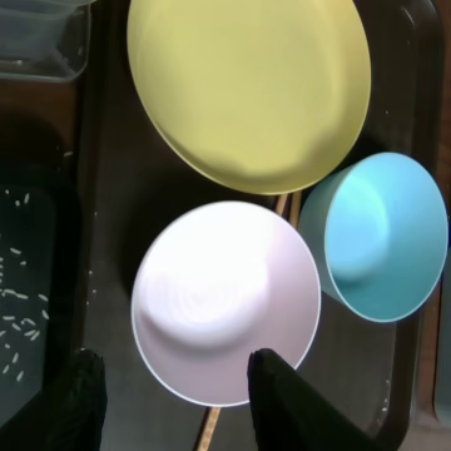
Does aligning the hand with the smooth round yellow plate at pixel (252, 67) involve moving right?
Yes.

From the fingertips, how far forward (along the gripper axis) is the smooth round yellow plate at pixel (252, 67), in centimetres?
Approximately 24.0 centimetres.

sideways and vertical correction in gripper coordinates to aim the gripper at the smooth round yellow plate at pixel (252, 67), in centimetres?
Right: 5.7 centimetres and up: 4.7 centimetres.

